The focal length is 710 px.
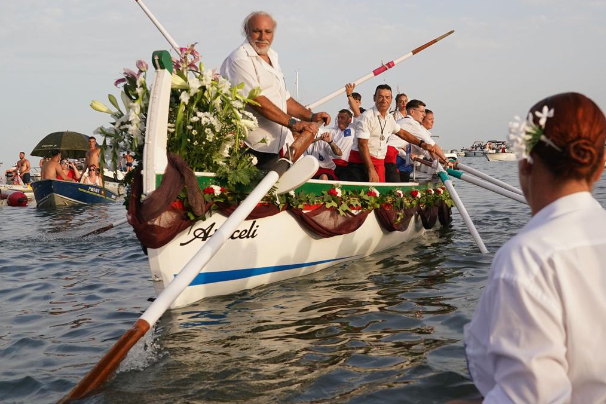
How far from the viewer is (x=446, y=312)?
21.6ft

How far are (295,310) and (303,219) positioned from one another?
1669mm

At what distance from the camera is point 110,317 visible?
730cm

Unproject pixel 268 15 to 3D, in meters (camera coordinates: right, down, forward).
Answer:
(-0.36, -2.03, 7.97)

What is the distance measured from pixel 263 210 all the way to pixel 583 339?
19.6ft

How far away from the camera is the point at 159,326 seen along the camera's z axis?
6.57 m

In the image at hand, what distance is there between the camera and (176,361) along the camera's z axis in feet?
17.7

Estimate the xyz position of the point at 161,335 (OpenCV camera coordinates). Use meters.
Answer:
(-1.20, 1.15, 6.24)

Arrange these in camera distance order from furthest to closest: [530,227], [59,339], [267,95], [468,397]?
[267,95] > [59,339] > [468,397] > [530,227]

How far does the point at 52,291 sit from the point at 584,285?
26.8ft

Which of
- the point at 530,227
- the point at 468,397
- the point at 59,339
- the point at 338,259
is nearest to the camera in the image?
the point at 530,227

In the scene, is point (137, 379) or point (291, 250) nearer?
point (137, 379)

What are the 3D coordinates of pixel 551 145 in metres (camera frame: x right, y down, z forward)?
(0.74, -0.17, 2.08)

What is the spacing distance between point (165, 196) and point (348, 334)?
2177 millimetres

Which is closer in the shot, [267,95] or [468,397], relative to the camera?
[468,397]

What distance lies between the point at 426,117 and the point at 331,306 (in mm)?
9040

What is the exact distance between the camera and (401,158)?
1398cm

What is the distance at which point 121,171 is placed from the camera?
8.03 m

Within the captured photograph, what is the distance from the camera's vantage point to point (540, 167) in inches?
84.0

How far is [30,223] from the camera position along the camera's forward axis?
20.0 meters

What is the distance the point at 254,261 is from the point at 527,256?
613 cm

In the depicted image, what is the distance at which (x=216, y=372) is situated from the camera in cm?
502

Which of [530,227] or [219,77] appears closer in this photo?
[530,227]
